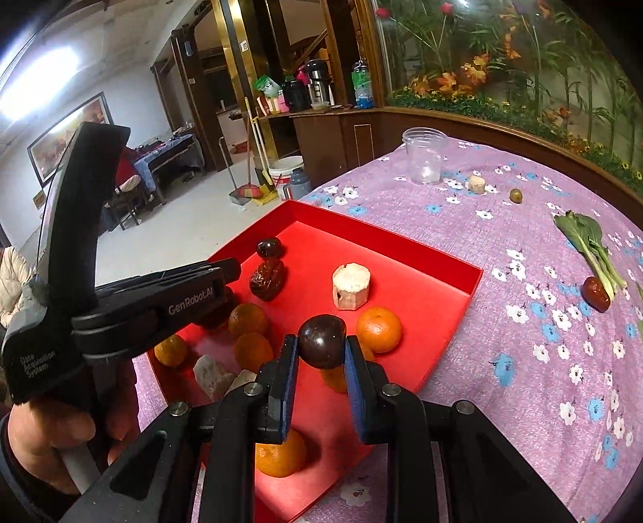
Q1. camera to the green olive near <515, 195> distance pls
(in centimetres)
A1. 28.9 centimetres

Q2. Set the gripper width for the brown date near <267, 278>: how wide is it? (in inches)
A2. 1.2 inches

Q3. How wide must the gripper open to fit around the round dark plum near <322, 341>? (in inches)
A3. 0.9 inches

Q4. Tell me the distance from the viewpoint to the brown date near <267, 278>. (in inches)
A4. 8.9 inches

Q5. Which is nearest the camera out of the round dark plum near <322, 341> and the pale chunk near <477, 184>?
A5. The round dark plum

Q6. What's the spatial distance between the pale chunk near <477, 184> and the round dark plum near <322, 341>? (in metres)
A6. 0.371 metres

